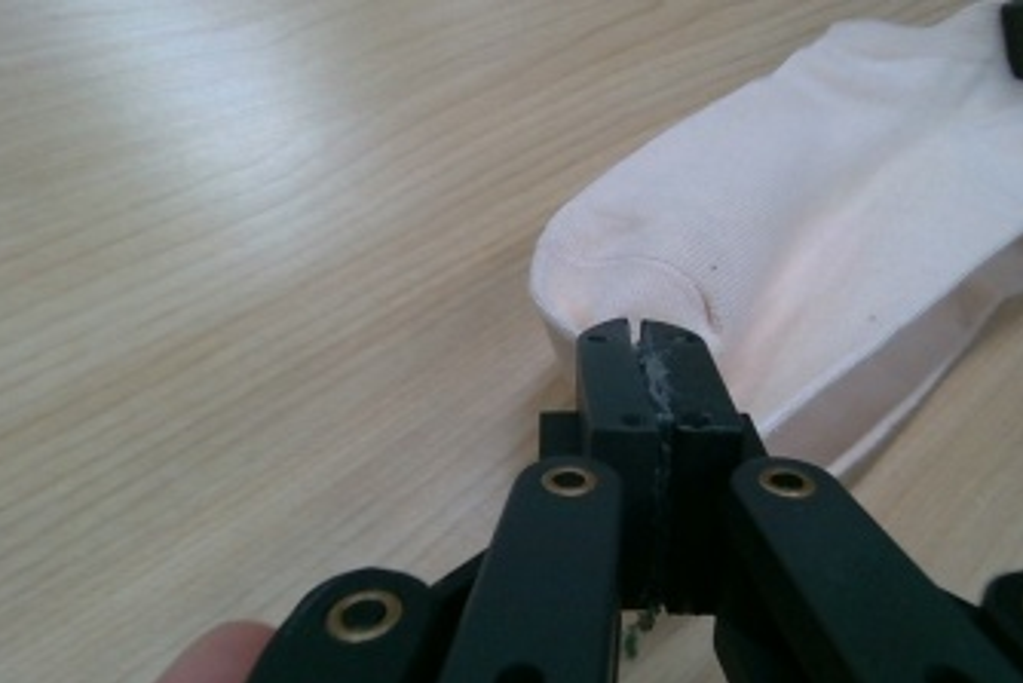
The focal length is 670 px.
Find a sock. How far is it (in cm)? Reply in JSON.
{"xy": [834, 218], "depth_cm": 15.7}
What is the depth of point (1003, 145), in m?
0.176
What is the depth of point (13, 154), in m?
0.179
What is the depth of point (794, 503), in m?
0.070
